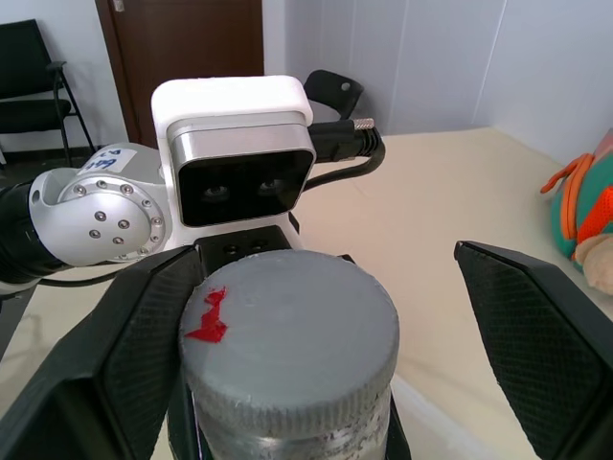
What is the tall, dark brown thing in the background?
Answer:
It is a door.
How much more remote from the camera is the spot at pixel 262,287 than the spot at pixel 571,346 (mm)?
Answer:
28
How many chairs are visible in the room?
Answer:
Two chairs.
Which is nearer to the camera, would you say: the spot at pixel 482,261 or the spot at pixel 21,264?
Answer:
spot at pixel 482,261
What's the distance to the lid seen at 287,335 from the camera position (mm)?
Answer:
76
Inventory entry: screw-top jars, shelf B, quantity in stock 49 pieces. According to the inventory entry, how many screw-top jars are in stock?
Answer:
There are 49 pieces in stock.
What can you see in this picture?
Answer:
A clear container with a grey lid sits between two dark gripper fingers, with a white and silver robot arm, a pale table and part of a colourful toy-like object behind it.
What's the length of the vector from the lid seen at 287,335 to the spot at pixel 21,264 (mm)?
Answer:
203
